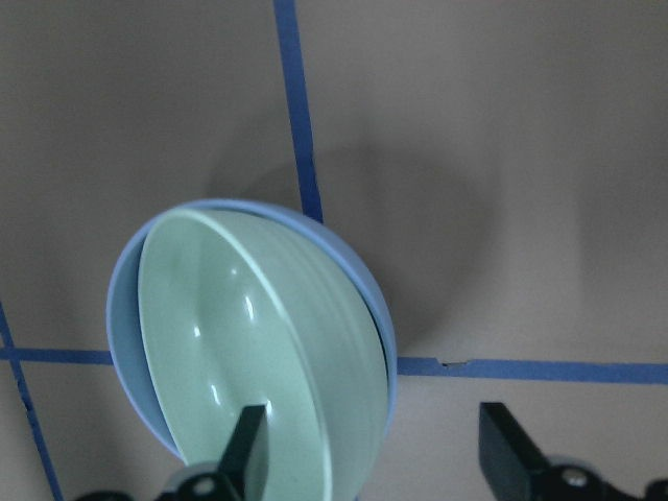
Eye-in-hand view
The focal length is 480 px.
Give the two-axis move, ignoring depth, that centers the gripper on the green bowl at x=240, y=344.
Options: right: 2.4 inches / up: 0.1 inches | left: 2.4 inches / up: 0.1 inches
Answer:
left: 2.4 inches / up: 0.1 inches
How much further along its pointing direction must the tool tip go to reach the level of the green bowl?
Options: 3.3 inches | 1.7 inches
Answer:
3.3 inches
